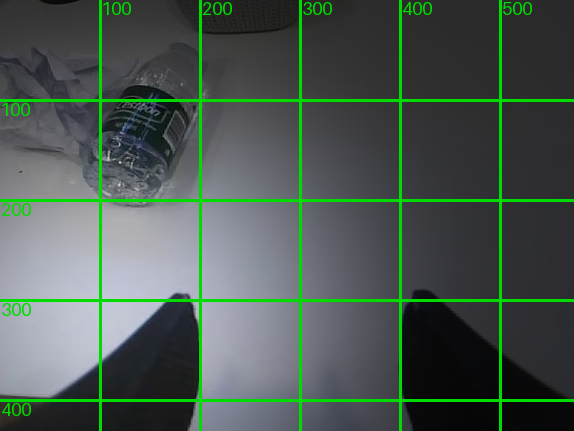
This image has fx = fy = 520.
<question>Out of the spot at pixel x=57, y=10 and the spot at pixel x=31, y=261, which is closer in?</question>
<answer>The spot at pixel x=31, y=261.</answer>
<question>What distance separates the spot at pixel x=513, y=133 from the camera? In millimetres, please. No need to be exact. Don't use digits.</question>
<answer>Four hundred thirty-three millimetres.</answer>
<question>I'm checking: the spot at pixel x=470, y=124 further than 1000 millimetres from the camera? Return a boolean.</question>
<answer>False</answer>
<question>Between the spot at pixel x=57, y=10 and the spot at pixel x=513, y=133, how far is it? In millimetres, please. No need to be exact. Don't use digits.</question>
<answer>Five hundred eighteen millimetres.</answer>
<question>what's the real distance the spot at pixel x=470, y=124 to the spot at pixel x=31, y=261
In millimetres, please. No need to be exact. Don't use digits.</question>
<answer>Three hundred seventy-two millimetres.</answer>
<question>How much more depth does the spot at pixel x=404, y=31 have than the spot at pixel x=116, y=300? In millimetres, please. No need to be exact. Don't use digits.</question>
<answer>One hundred fifty-one millimetres.</answer>
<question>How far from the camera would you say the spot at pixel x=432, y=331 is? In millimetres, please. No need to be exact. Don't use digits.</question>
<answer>Ninety-six millimetres.</answer>
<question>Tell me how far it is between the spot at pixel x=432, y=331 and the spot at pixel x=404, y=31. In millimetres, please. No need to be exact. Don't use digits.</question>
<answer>Four hundred ninety millimetres.</answer>
